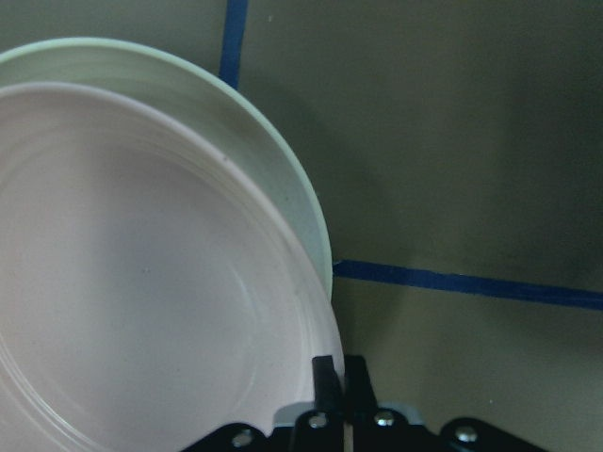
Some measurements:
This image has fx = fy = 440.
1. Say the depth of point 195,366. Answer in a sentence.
I'd say 8.5 inches.
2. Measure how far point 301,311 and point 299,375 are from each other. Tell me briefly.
Approximately 1.2 inches.
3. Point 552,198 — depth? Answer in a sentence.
I'd estimate 9.1 inches.
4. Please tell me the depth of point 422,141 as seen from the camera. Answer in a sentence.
It's 8.9 inches away.
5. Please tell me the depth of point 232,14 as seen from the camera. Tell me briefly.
Estimated at 8.5 inches.
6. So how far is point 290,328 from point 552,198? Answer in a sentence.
That's roughly 6.1 inches.
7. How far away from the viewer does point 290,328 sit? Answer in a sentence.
Its depth is about 7.8 inches.
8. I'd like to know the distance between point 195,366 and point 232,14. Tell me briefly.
About 6.9 inches apart.
